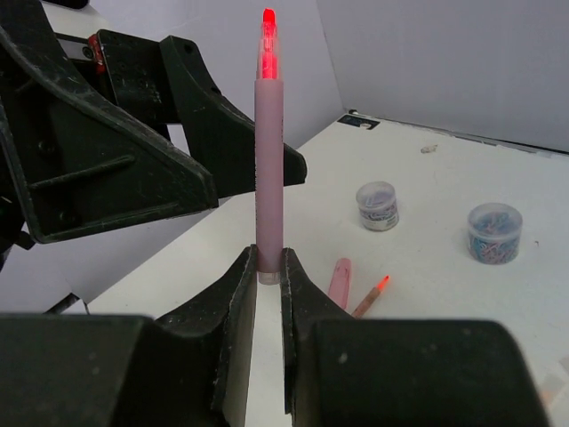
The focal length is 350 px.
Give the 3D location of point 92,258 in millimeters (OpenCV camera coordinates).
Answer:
(-370, 76, 662)

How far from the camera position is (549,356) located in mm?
342

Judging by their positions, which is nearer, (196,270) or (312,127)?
(196,270)

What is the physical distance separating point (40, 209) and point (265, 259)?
9.2 centimetres

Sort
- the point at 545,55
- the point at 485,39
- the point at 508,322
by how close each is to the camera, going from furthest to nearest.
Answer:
the point at 485,39, the point at 545,55, the point at 508,322

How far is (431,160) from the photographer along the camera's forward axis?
0.616m

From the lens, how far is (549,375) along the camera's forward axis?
0.331 meters

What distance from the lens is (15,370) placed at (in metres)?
0.031

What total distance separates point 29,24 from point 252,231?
0.516 metres

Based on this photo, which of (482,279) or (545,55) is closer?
(482,279)

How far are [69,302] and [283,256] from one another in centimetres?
68.3

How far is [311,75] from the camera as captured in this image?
798 mm

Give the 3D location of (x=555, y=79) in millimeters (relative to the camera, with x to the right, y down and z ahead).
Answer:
(392, -201, 499)

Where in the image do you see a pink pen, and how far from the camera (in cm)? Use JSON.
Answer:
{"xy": [268, 169], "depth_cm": 13.5}

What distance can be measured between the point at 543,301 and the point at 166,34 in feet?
2.215

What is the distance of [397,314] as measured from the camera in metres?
0.428

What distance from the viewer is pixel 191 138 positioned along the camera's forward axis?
204mm

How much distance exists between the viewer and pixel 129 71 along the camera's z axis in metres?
0.184
